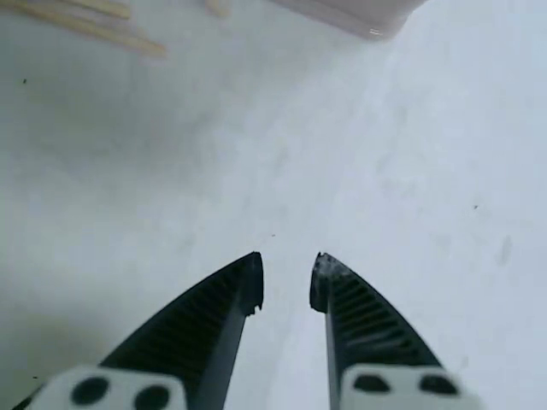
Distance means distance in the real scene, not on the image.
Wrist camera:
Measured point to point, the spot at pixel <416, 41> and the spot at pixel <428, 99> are 0.032 m apart.
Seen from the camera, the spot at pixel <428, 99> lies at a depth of 0.216 m.
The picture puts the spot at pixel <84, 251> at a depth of 0.181 m.
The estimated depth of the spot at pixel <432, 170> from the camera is 0.220 m.
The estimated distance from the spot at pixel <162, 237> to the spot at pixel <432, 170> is 0.152 m.
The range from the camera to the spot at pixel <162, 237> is 0.189 m.
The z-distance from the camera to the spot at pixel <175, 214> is 0.190 m.
